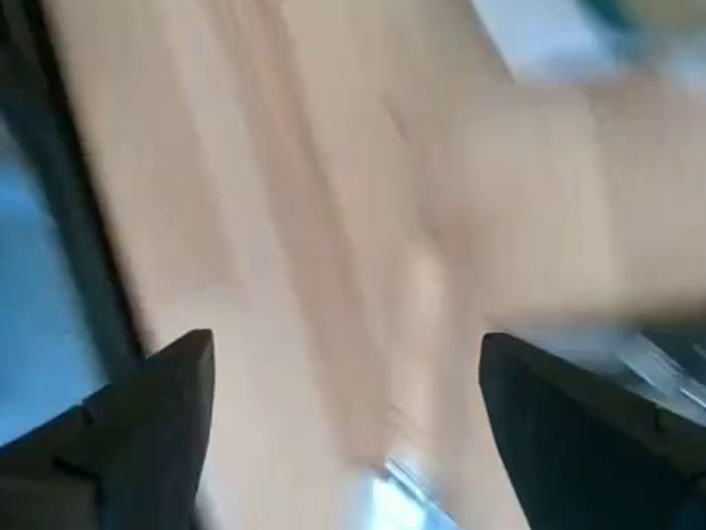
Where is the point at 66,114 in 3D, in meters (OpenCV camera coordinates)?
(-0.122, -0.064, 0.235)

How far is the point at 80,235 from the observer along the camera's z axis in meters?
0.24

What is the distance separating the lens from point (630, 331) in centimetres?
21.8

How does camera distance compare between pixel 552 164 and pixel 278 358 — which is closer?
pixel 552 164

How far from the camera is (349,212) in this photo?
0.740ft

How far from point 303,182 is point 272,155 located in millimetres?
16

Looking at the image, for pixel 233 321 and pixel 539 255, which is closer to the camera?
pixel 539 255

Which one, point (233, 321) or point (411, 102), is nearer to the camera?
point (411, 102)

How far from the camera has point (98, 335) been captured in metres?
0.25

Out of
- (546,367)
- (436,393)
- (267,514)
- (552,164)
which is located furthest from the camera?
(267,514)

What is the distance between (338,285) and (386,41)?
9.3 cm

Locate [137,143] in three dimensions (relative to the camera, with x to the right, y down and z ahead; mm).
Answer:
(-90, -51, 234)

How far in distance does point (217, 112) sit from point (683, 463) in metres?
0.20

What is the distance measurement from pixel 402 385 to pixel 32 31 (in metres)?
0.20

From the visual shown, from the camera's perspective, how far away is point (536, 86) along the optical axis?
207mm

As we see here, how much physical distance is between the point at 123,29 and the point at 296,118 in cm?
8.1

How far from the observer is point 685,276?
0.695 ft

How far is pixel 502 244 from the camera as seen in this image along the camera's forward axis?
0.718 ft

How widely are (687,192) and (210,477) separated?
0.22m

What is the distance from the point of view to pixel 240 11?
0.713 feet

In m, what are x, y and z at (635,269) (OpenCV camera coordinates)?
(0.100, 0.002, 0.214)

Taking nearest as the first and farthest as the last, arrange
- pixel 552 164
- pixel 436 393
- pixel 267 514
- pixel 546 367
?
pixel 546 367 < pixel 552 164 < pixel 436 393 < pixel 267 514

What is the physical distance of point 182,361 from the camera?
3.36 inches
